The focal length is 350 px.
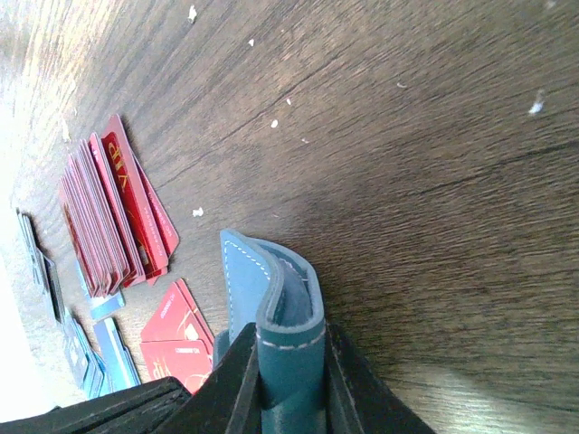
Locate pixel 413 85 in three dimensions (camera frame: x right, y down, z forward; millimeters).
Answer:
(29, -31, 82)

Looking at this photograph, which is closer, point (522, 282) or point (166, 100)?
point (522, 282)

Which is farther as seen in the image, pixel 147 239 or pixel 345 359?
pixel 147 239

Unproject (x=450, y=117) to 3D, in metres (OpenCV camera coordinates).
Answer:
(0.036, -0.022, 0.078)

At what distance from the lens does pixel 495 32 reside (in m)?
0.069

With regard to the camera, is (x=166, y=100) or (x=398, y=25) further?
(x=166, y=100)

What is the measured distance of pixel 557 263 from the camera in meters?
0.070

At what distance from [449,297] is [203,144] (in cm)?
10.5

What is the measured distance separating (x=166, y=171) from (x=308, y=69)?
0.307ft

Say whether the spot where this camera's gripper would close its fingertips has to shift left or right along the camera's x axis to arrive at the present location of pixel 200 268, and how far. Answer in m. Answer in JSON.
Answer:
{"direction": "left", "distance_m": 0.042}

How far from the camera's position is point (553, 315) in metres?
0.072

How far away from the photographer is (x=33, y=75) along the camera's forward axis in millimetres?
280

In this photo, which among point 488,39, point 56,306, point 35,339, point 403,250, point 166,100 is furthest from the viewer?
point 35,339

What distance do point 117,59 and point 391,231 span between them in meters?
0.166

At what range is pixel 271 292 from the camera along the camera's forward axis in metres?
0.074

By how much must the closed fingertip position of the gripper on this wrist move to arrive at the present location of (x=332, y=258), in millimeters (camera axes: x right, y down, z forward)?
(12, -22, 14)

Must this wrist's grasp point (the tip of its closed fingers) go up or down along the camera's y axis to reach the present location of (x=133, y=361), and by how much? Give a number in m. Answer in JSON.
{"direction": "down", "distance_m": 0.071}

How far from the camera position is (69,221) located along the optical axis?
27.9cm

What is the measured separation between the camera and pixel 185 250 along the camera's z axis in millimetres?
170

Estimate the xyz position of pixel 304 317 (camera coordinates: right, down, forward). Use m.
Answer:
(0.003, 0.021, 0.073)

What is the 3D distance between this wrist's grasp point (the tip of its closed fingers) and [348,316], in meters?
0.022

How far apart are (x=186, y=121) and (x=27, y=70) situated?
0.780ft

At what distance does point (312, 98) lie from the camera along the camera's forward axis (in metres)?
0.102

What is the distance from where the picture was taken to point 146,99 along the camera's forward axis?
16.6 cm

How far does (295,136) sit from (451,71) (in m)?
0.047

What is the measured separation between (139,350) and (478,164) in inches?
9.48

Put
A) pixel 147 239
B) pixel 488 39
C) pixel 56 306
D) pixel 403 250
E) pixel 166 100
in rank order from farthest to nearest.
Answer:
pixel 56 306, pixel 147 239, pixel 166 100, pixel 403 250, pixel 488 39
